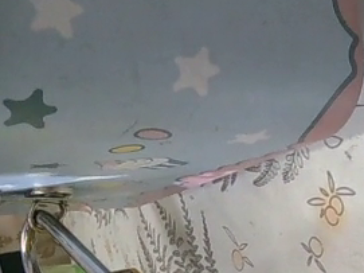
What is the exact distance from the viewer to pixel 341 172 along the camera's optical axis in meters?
0.120

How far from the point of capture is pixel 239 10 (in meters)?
0.085

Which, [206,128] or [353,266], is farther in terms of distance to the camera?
[353,266]

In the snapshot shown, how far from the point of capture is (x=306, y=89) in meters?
0.090

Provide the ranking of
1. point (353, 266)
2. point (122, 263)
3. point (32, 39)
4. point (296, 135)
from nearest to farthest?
1. point (32, 39)
2. point (296, 135)
3. point (353, 266)
4. point (122, 263)

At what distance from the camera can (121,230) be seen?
0.352m

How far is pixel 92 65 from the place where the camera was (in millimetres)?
80

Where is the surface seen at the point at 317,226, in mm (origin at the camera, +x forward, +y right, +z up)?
(133, 35, -23)

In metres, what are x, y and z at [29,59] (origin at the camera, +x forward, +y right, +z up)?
(0.078, -0.022, 0.011)

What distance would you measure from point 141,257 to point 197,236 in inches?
4.17

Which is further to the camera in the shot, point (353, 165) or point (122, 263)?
point (122, 263)

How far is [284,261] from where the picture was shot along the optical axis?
15.2cm

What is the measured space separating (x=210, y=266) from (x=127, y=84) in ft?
0.464

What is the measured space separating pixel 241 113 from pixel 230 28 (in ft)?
0.048

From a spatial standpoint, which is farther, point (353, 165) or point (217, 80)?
point (353, 165)

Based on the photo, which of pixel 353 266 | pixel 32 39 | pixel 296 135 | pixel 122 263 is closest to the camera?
pixel 32 39

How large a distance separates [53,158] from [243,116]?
1.30 inches

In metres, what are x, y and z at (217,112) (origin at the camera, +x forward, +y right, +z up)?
(0.089, 0.006, 0.004)

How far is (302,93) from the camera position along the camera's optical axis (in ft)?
0.297

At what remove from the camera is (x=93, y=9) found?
0.079 meters

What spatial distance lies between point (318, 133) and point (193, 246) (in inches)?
5.25

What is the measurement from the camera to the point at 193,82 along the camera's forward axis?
0.085 metres
